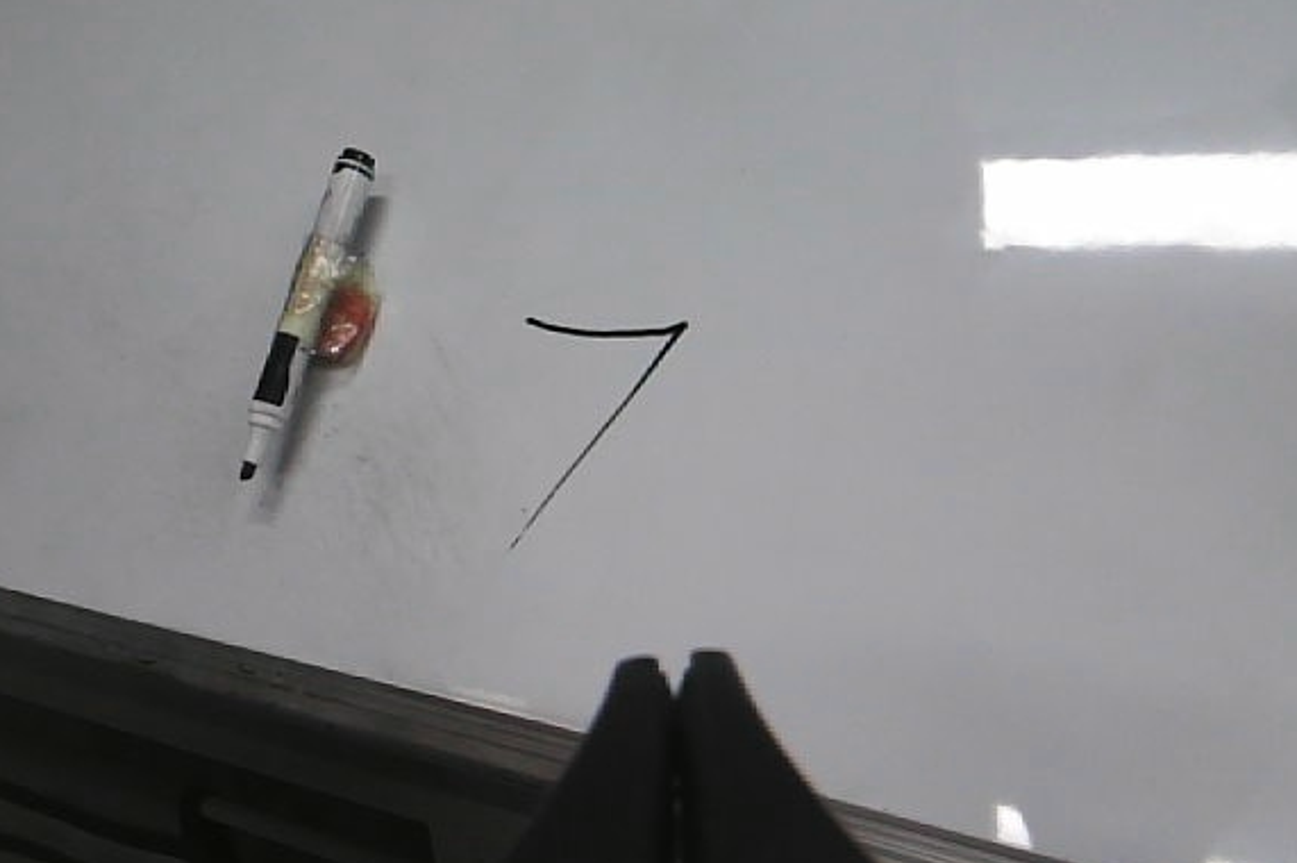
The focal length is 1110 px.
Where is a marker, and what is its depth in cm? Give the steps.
Position in the image: (319, 266)
Edge pixels: (243, 479), (360, 152)
Size in pixels = √((360 − 243)² + (479 − 152)²) = 347 px
Physical size ≈ 13.7 cm
Distance = focal length × physical size / size in pixels = 1110 × 13.7 / 347 = 43.8 cm
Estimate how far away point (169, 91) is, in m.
0.53
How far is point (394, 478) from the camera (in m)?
0.42
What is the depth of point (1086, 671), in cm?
31.1
